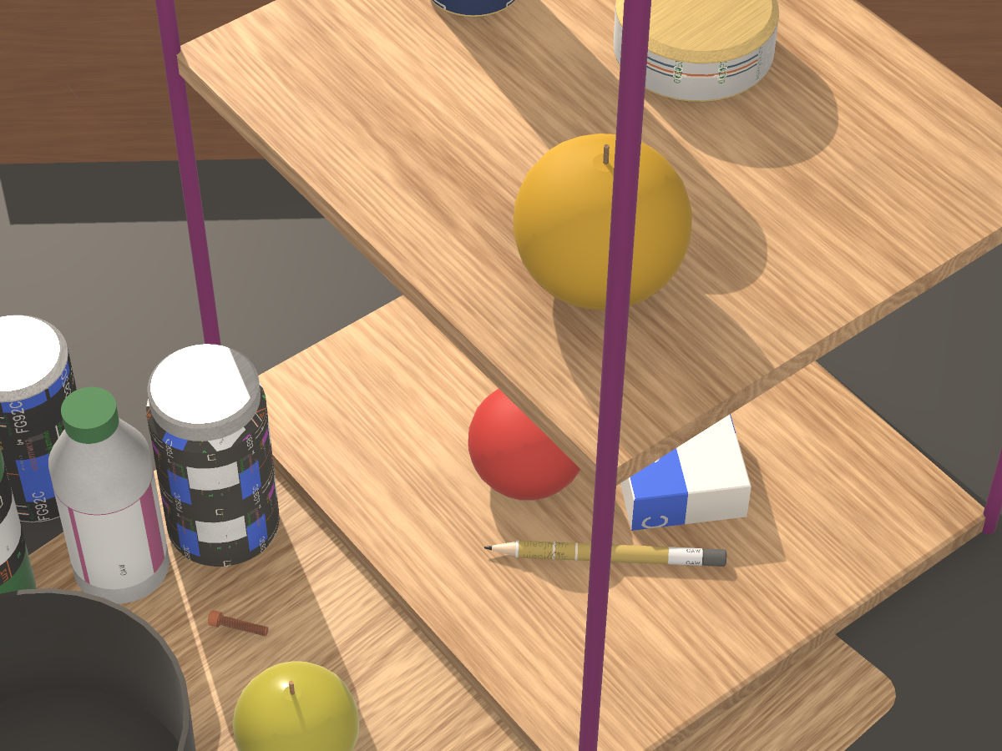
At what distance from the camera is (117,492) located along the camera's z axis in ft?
4.077

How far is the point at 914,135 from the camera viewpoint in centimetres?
114.7

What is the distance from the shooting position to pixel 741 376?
3.414 ft

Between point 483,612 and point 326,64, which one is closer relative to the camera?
point 326,64

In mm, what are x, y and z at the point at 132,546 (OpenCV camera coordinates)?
(-211, 98, 1282)

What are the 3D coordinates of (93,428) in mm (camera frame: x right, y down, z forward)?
(-221, 29, 1216)

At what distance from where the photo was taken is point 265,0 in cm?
153.0

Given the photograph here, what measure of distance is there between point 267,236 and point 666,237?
21.53 inches

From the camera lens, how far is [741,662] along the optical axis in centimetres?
127.7

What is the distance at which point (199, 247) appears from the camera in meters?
1.295

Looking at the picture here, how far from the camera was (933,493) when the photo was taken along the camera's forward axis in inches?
53.45

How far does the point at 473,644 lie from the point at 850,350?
34.1 cm

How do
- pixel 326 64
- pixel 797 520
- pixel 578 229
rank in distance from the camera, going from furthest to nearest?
pixel 797 520 > pixel 326 64 > pixel 578 229

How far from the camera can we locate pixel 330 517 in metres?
1.343

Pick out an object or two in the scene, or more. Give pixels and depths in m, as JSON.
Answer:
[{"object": "bottle", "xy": [108, 500], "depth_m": 1.244}, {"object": "bolt", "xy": [235, 623], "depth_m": 1.301}]

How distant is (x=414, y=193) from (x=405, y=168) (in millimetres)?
18

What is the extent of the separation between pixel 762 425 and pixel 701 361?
35.4 cm

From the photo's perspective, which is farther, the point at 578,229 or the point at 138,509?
the point at 138,509
